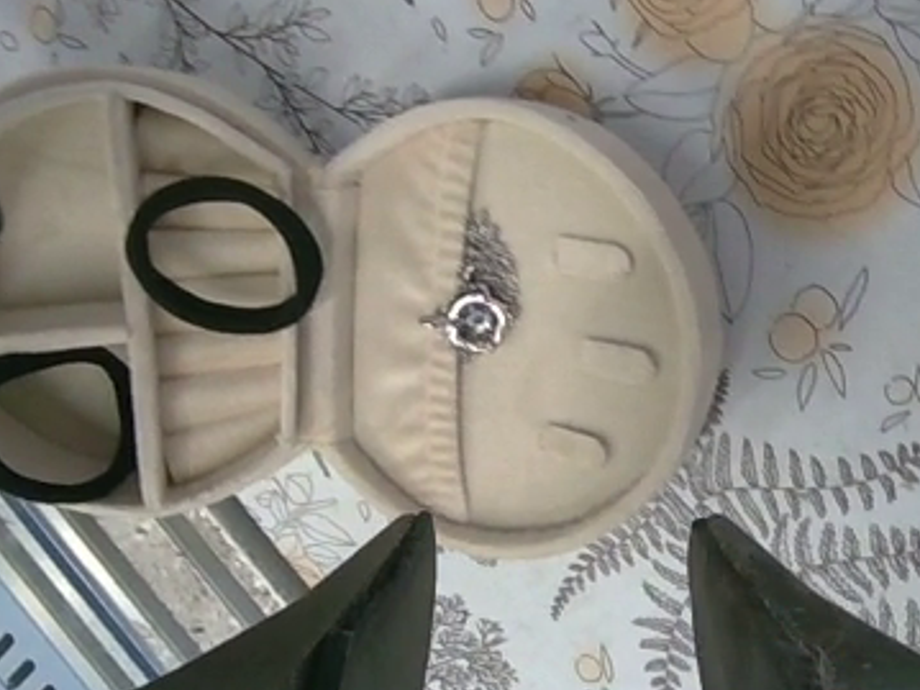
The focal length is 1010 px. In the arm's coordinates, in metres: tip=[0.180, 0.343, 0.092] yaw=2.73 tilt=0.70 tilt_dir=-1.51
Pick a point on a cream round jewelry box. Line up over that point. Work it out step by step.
Cream round jewelry box: pixel (539, 439)
Going straight down, the gripper lands at: (676, 424)
Error right in the picture ≈ -0.033 m
Error up in the picture ≈ -0.009 m
Picture right, in the arm's axes = (cos(yaw), sin(yaw)) = (cos(2.73), sin(2.73)) = (-0.916, 0.400)
Picture up, in the arm's axes = (-sin(yaw), cos(yaw)) = (-0.400, -0.916)
Move = error right · picture right + error up · picture up = -0.033 · (-0.916, 0.400) + (-0.009) · (-0.400, -0.916) = (0.034, -0.005) m
Target = tip + move = (0.180, 0.343) + (0.034, -0.005) = (0.214, 0.338) m
Distance to move = √(0.034² + (-0.005)²) = 0.034 m
Lined up to begin with (within 0.02 m)? 0.034 ≥ 0.02, so no
